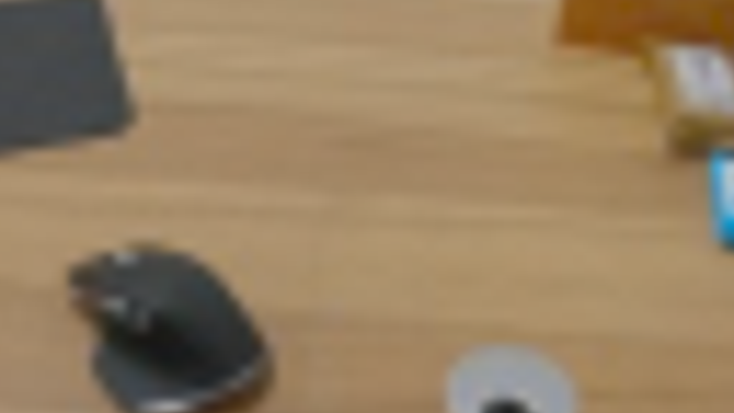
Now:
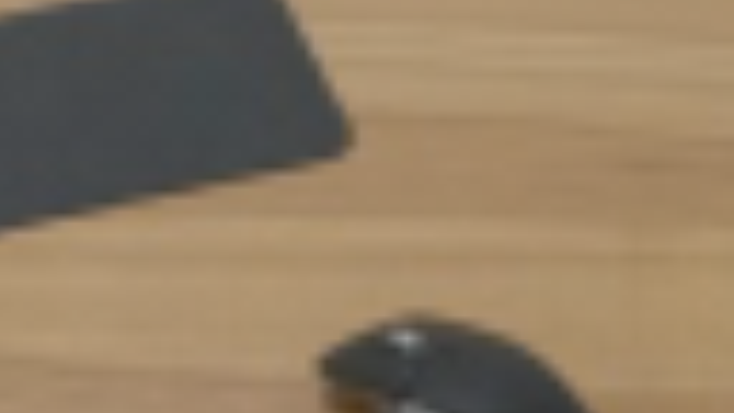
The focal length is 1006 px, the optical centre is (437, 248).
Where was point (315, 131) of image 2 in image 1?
[107, 113]
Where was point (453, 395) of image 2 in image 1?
[142, 291]
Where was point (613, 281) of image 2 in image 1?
[308, 231]
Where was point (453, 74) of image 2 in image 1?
[224, 74]
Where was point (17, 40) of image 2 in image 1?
out of view
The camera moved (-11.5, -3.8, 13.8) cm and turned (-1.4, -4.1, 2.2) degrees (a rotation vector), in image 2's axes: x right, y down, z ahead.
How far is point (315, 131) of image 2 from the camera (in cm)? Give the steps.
Same point in image 1: (107, 113)
Lens distortion: too large to triangulate
Estimated depth ≈ 52.0 cm
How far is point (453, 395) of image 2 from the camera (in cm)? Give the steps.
Same point in image 1: (142, 291)
Lens distortion: too large to triangulate
Estimated depth ≈ 34.5 cm
